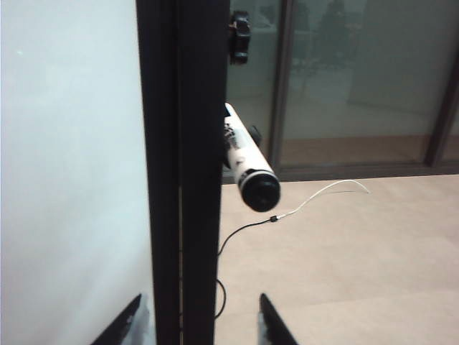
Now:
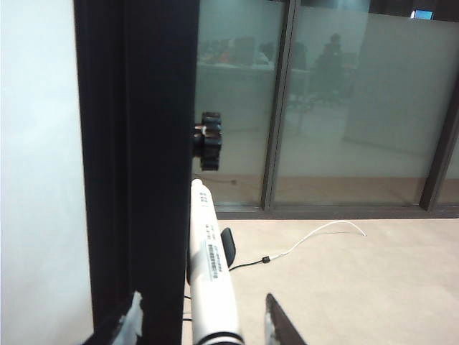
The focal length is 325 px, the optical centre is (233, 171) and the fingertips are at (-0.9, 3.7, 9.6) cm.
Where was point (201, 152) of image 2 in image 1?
[232, 46]
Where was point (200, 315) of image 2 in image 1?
[240, 164]
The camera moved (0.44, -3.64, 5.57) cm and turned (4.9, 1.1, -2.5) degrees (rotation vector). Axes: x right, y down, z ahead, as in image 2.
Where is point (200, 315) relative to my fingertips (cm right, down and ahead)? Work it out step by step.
In image 1: (240, 164)
Lens distortion: small
Without the rotation = (240, 164) rotated by (-4.9, -1.1, 2.5) degrees = (233, 192)
Disparity in y = 192 − 315 = -123 px
Pixels from centre = 192 − 171 = 21 px
Depth = (focal length × move down − pixels from centre × move ahead) / disparity = (325 × (-3.64) − 21 × 5.57) / (-123) = (-1183 − 116.97) / (-123) = -1299.97 / (-123) = 10.6 cm
Right of the camera = (x − centre x) × depth / focal length = (200 − 233) × 10.6 / 325 = -1.1 cm
Down from the camera = (y − centre y) × depth / focal length = (315 − 171) × 10.6 / 325 = 4.7 cm
From the fingertips = (right, down, depth) − fingertips = (-1.1, 4.7, 10.6) − (-0.9, 3.7, 9.6) = (-0.2, 1.0, 1.0) cm
Is that point where the fingertips would close? maybe
